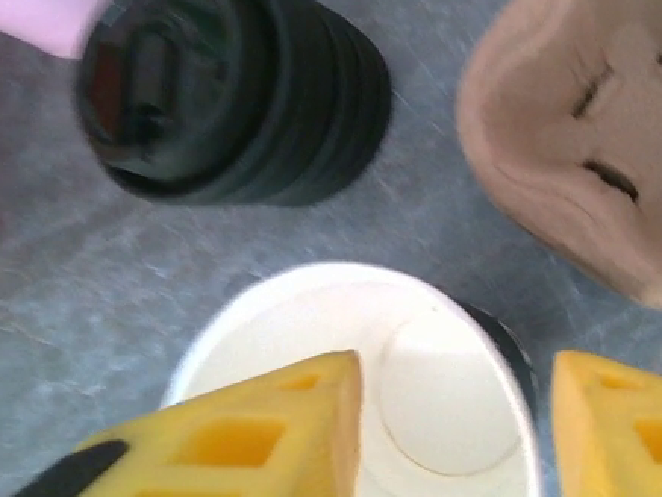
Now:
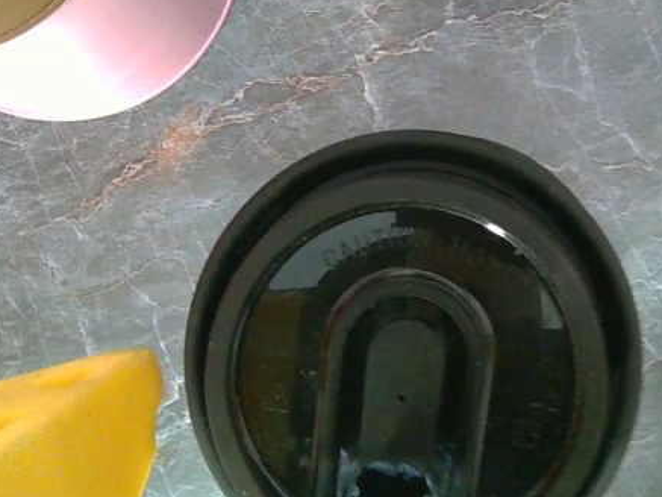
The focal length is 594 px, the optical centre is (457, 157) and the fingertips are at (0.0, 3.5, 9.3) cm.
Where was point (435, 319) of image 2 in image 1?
[162, 31]
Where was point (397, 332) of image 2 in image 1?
[146, 39]
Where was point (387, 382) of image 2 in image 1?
[143, 63]
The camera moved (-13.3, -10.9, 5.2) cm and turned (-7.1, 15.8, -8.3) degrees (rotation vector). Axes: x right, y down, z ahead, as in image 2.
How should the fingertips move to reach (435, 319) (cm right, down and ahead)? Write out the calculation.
Same point in image 1: (162, 31)
Lens distortion: small
With the camera's turn undone = (162, 31) rotated by (7.1, -15.8, 8.3) degrees = (-67, -151)
Disparity in x = -67 − 435 = -502 px
Pixels from centre = -67 − 457 = -524 px
Depth = (focal length × move right − pixels from centre × move ahead) ÷ disparity = (594 × (-13.3) − (-524) × 5.2) ÷ (-502) = (-7900.2 − (-2724.8)) ÷ (-502) = -5175.4 ÷ (-502) = 10.3 cm
Right of the camera = (x − centre x) × depth ÷ focal length = (435 − 457) × 10.3 ÷ 594 = -0.4 cm
Down from the camera = (y − centre y) × depth ÷ focal length = (319 − 157) × 10.3 ÷ 594 = 2.8 cm
Offset = (right, down, depth) − fingertips = (-0.4, 2.8, 10.3) − (0.0, 3.5, 9.3) = (-0.4, -0.7, 1.0) cm
Between the fingers? maybe
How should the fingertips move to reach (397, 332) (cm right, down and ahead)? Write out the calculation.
Same point in image 1: (146, 39)
Lens distortion: small
With the camera's turn undone = (146, 39) rotated by (7.1, -15.8, 8.3) degrees = (-92, -146)
Disparity in x = -92 − 397 = -489 px
Pixels from centre = -92 − 457 = -549 px
Depth = (focal length × move right − pixels from centre × move ahead) ÷ disparity = (594 × (-13.3) − (-549) × 5.2) ÷ (-489) = (-7900.2 − (-2854.8)) ÷ (-489) = -5045.4 ÷ (-489) = 10.3 cm
Right of the camera = (x − centre x) × depth ÷ focal length = (397 − 457) × 10.3 ÷ 594 = -1.0 cm
Down from the camera = (y − centre y) × depth ÷ focal length = (332 − 157) × 10.3 ÷ 594 = 3.0 cm
Offset = (right, down, depth) − fingertips = (-1.0, 3.0, 10.3) − (0.0, 3.5, 9.3) = (-1.0, -0.5, 1.0) cm
Between the fingers? maybe
